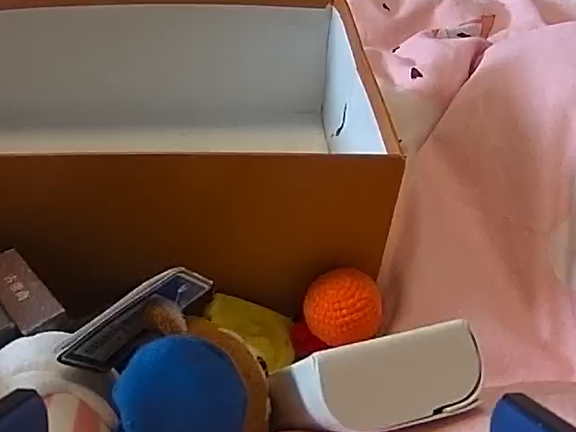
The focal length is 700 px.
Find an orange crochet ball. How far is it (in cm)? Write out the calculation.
Position in the image: (342, 304)
Edge pixels: (302, 314), (382, 299)
Size in the image = sqrt((382 - 302)^2 + (314 - 299)^2) = 81 px
Physical size ≈ 4.3 cm
Depth = focal length * physical size / size in the image = 700 * 4.3 / 81 = 37.2 cm
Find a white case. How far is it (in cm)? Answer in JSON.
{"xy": [384, 377], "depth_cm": 23.1}
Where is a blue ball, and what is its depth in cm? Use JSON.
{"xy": [183, 403], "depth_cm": 24.0}
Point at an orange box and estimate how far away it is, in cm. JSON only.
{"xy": [126, 202], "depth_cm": 34.8}
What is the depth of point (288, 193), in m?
0.344
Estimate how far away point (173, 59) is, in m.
0.533
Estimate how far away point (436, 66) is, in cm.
54.4
